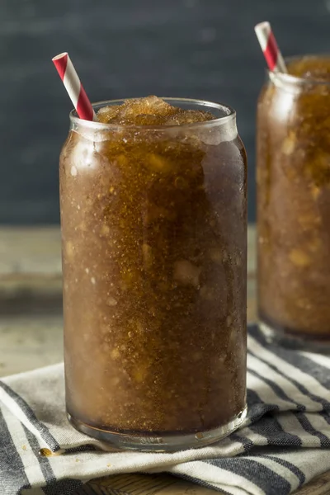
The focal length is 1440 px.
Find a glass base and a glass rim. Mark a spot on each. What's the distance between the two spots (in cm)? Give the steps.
Glass base: at (161, 439), depth: about 58.6 cm
Glass rim: at (158, 128), depth: about 56.2 cm
Offset across the image: about 12.5 cm
Depth offset = 58.6 - 56.2 = 2.4 cm
Distance = sqrt(offset across the image^2 + depth offset^2) = sqrt(12.5^2 + 2.4^2) = 12.7 cm
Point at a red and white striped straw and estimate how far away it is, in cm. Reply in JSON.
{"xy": [74, 87], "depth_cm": 57.8}
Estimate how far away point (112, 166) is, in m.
0.57
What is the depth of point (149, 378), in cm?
58.0
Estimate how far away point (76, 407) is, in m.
0.61
